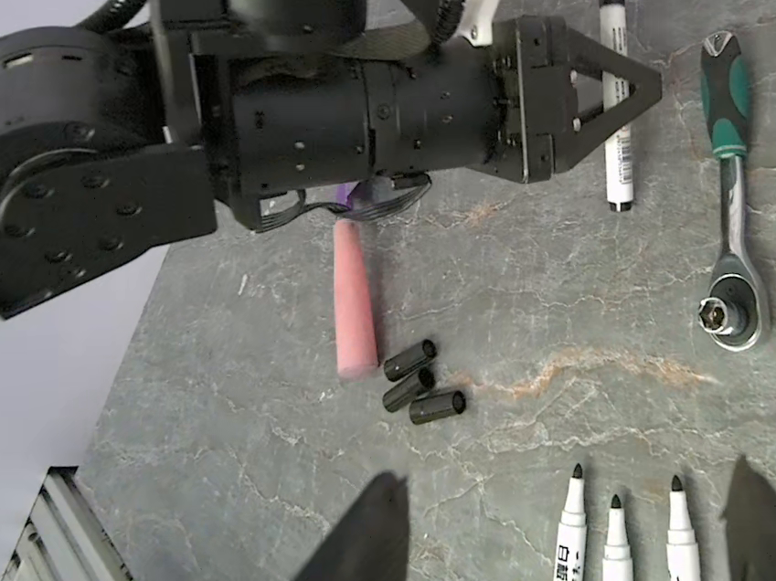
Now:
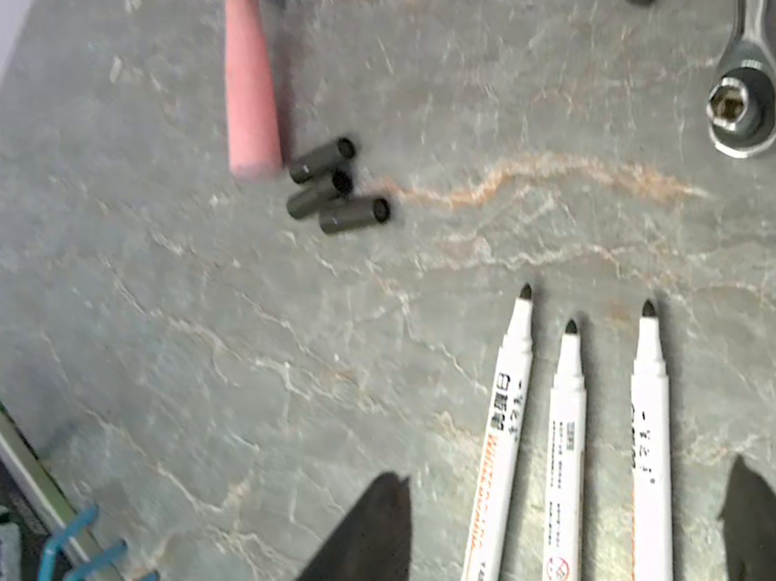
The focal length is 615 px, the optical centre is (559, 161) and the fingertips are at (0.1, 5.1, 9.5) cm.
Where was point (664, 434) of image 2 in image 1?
out of view
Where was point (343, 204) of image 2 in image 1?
[427, 397]
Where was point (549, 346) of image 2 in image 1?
[599, 519]
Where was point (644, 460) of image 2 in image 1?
out of view
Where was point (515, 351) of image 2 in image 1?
[571, 524]
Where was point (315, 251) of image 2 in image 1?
[406, 439]
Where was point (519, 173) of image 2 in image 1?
[567, 365]
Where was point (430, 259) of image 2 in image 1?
[500, 444]
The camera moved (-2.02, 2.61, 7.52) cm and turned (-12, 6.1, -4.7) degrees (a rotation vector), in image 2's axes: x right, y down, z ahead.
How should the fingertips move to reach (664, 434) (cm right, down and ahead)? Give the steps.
Match in image 1: out of view, so can't triangulate
Depth by eye ≈ 21.6 cm
Right of the camera ≈ 3.7 cm
Down from the camera ≈ 8.9 cm
Offset = (right, down, depth) - fingertips = (3.7, 8.9, 21.6) - (0.1, 5.1, 9.5) = (3.6, 3.8, 12.1) cm
Between the fingers? no
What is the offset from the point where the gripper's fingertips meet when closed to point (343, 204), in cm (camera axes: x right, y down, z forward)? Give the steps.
Match in image 1: (427, 397)
Lens distortion: small, but non-square pixels can throw off triangulation
Depth by eye ≈ 30.5 cm
Right of the camera ≈ -10.8 cm
Down from the camera ≈ 2.0 cm
Offset = (right, down, depth) - fingertips = (-10.8, 2.0, 30.5) - (0.1, 5.1, 9.5) = (-10.9, -3.1, 21.0) cm
Between the fingers? no
